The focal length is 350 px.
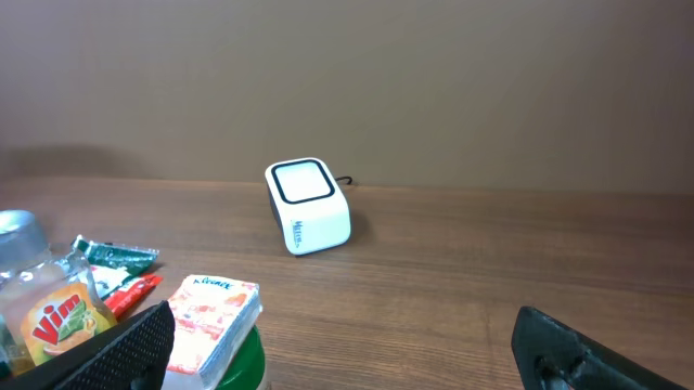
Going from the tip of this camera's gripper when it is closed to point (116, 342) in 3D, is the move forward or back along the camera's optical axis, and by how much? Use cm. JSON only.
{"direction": "back", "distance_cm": 2.3}

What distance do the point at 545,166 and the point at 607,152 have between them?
0.292 feet

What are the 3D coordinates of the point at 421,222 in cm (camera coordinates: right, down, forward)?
(11.4, 4.1, 51.5)

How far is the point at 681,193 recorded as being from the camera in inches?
21.80

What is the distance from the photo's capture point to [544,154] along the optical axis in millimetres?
564

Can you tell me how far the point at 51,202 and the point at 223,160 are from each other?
0.32 m

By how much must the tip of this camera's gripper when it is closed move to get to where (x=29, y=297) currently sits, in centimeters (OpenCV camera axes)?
(-20.0, 3.1, 12.8)

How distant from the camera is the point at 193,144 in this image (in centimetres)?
67.1

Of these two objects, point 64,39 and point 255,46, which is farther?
point 64,39

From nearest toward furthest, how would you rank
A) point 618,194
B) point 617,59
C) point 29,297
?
point 29,297, point 617,59, point 618,194

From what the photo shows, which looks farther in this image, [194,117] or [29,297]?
[194,117]

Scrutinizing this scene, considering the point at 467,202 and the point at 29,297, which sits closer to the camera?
the point at 29,297

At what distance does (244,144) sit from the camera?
0.65 m

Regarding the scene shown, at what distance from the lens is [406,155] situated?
0.61 m

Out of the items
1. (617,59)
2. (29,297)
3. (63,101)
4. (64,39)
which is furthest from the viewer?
(63,101)

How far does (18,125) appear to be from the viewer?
0.72 metres

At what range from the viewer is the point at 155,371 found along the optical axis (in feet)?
0.28

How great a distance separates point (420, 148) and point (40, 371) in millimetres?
576

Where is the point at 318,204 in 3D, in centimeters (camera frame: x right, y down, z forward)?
(-3.2, 1.3, 44.9)

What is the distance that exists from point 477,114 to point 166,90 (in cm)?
54.0

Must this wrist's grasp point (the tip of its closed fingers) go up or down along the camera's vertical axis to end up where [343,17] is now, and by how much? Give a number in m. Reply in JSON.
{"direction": "up", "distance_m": 0.300}

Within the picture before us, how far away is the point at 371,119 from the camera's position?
588 mm

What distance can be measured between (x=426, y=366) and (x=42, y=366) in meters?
0.29

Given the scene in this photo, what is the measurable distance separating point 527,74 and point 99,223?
27.52 inches

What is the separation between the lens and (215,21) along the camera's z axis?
1.838 feet

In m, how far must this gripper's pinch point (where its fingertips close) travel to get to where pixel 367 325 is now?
0.26

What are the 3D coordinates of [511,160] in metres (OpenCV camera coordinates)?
(0.277, -0.055, 0.579)
